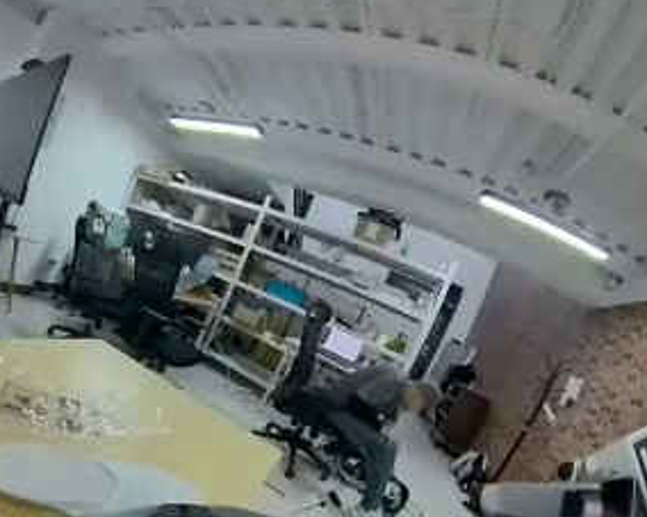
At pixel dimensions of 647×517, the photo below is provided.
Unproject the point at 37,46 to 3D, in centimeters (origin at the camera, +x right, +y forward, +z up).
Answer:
(-240.9, 240.1, 225.6)

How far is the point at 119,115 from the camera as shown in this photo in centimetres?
361.5

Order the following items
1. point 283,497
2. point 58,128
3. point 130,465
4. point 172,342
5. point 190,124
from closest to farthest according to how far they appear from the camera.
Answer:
point 130,465 < point 283,497 < point 172,342 < point 58,128 < point 190,124

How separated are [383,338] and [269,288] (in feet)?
4.119

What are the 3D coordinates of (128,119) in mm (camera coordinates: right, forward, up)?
(-2221, 3786, 1850)

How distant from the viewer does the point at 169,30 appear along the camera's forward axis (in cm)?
273.5

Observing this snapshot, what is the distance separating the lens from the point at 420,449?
4.719 meters

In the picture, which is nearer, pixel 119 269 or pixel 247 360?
pixel 119 269

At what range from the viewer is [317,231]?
370.1 cm

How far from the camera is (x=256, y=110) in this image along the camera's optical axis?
13.151 feet

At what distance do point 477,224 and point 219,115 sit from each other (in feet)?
10.554

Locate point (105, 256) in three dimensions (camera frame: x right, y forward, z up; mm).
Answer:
(-1676, 2371, 86)

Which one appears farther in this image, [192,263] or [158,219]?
[158,219]

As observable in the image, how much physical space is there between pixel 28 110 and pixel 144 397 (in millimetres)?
1523

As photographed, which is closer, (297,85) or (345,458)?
(345,458)

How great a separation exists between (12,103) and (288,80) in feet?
8.061

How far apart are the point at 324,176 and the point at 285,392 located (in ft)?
9.174

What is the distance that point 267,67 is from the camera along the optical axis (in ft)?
10.297

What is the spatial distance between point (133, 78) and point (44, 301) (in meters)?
2.927

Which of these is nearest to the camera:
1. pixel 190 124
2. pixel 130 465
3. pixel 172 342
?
pixel 130 465

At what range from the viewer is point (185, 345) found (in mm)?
2324

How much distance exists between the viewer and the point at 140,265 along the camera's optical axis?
81.28 inches

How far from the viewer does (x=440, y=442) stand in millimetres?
5671
